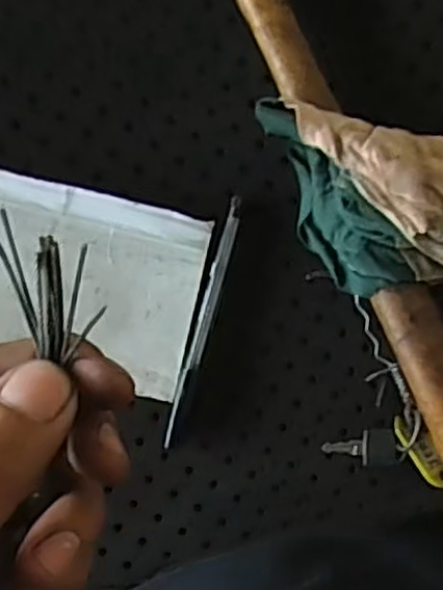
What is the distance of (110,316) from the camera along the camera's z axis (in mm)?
395

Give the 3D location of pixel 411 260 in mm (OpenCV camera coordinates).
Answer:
(96, -18, 367)

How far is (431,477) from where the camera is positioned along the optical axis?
15.15 inches

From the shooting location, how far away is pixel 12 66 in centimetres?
39.1

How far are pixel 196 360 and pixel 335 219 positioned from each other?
0.106 m

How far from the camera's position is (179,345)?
398 mm

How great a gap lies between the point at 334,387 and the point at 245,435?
56 mm

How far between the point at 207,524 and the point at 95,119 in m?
0.222

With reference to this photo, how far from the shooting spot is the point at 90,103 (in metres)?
0.398

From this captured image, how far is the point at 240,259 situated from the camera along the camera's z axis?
0.400m

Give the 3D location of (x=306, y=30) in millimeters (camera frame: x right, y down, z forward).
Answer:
(45, -138, 393)

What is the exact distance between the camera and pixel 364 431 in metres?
0.396

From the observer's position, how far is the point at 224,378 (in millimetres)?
398

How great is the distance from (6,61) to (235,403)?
211 mm

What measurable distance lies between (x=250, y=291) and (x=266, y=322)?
0.064 ft

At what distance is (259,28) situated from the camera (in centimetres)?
38.2

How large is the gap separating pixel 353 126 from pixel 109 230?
0.452ft

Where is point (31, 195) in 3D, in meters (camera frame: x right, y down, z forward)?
(-0.096, -0.050, 0.390)
